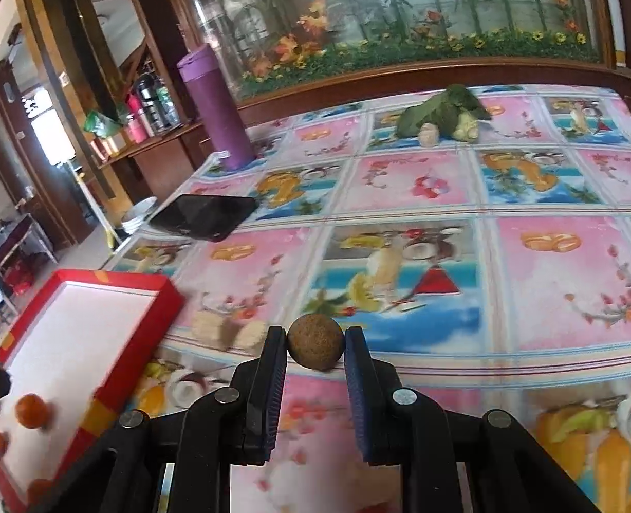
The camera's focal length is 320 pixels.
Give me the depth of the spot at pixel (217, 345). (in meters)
About 0.21 meters.
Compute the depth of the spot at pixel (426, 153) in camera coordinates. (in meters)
About 0.35 meters.
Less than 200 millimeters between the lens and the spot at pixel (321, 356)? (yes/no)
Yes.
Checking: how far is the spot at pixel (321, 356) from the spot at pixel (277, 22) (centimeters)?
About 143 centimeters.
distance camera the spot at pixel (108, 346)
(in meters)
About 0.24 meters.
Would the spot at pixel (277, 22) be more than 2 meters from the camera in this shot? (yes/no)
No.
